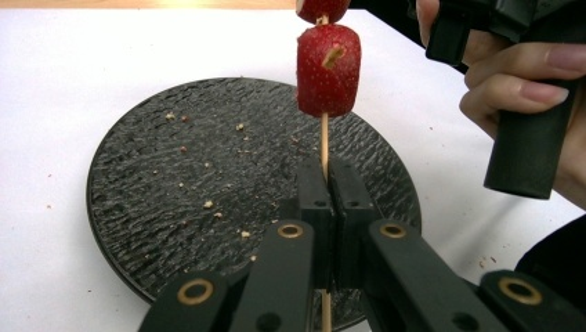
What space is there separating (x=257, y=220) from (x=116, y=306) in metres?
0.082

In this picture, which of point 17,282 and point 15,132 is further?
point 15,132

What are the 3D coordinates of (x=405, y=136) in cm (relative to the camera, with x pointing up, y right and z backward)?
(3.0, 11.3, -30.2)

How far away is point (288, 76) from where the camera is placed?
1.078 feet

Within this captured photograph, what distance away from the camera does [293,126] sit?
252 millimetres

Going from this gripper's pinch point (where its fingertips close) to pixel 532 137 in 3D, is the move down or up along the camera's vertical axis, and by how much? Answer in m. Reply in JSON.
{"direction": "up", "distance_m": 0.020}

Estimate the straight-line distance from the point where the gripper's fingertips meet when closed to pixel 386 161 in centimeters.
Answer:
13.7

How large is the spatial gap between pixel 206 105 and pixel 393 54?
0.320m

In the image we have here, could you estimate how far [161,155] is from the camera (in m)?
0.194

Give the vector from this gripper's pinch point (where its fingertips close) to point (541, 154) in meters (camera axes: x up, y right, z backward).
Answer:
(0.012, 0.093, -0.010)

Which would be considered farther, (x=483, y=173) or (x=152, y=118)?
(x=483, y=173)

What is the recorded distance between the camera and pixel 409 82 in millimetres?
392

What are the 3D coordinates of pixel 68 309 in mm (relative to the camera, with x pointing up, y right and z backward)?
(-66, -104, -138)

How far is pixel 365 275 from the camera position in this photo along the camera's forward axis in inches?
2.97

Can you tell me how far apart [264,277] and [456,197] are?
0.247 meters

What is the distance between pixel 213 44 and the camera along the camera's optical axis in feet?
1.106

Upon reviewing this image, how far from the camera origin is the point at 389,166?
0.231 metres

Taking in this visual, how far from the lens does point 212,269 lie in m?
0.151

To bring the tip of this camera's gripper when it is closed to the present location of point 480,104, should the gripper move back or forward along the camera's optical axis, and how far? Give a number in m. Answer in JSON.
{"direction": "forward", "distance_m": 0.027}

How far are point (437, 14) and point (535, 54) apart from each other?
52 millimetres

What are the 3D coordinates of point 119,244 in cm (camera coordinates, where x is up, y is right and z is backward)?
(-3.7, -8.3, -14.1)

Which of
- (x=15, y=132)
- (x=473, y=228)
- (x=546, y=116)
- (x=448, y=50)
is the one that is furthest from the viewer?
(x=473, y=228)

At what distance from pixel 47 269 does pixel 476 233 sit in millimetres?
277

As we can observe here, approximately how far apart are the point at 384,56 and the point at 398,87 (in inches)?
3.38

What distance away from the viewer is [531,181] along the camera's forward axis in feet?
0.401

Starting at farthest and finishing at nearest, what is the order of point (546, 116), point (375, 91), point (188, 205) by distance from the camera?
1. point (375, 91)
2. point (188, 205)
3. point (546, 116)
